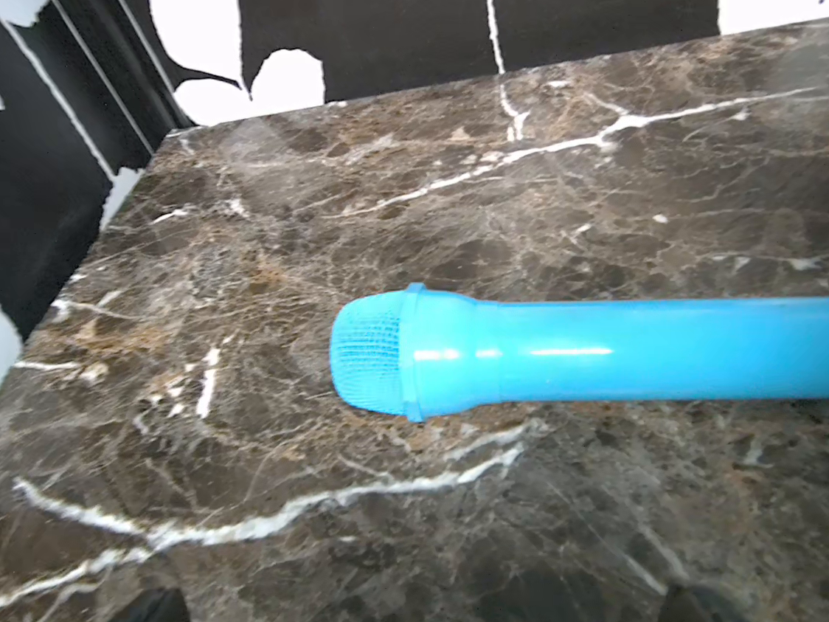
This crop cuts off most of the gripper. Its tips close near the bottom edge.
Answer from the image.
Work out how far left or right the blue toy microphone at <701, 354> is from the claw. Right 0.093 metres
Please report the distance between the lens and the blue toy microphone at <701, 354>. 0.165 metres
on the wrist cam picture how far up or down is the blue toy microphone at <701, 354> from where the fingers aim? Up 0.006 metres
